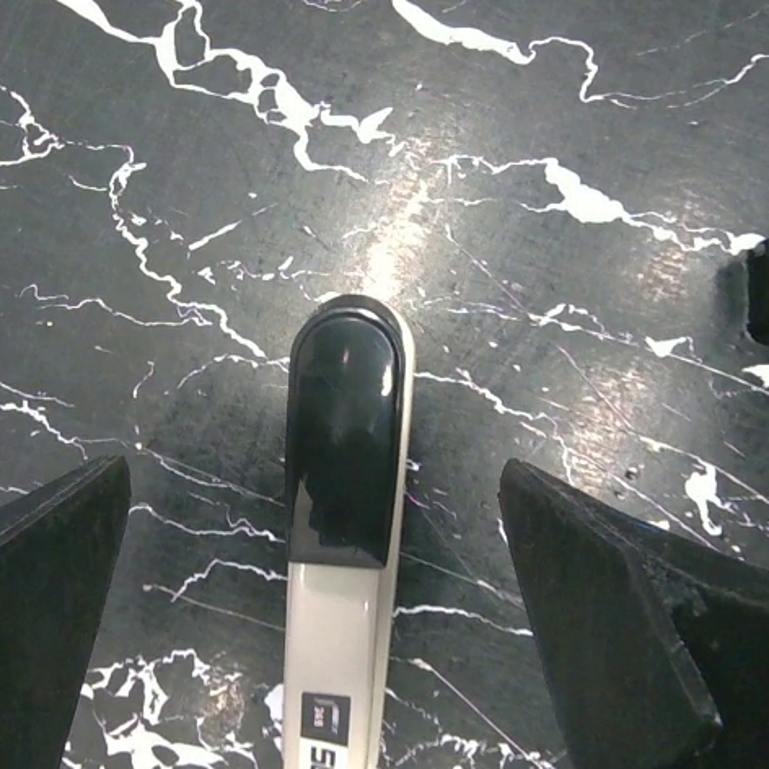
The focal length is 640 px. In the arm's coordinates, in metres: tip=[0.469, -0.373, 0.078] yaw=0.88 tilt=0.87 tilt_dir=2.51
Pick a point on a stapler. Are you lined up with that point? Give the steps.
Stapler: at (351, 390)
Spot straight below the gripper: (314, 473)
Error right in the picture ≈ 0.008 m
Error up in the picture ≈ 0.020 m
Picture right, in the arm's axes = (cos(yaw), sin(yaw)) = (cos(0.88), sin(0.88)) = (0.637, 0.771)
Picture up, in the arm's axes = (-sin(yaw), cos(yaw)) = (-0.771, 0.637)
Move = error right × picture right + error up × picture up = 0.008 × (0.637, 0.771) + 0.020 × (-0.771, 0.637) = (-0.010, 0.019) m
Target = tip + move = (0.469, -0.373) + (-0.010, 0.019) = (0.459, -0.354) m
Distance to move = √((-0.010)² + 0.019²) = 0.021 m
Lined up (within 0.02 m)? 0.021 ≥ 0.02, so no
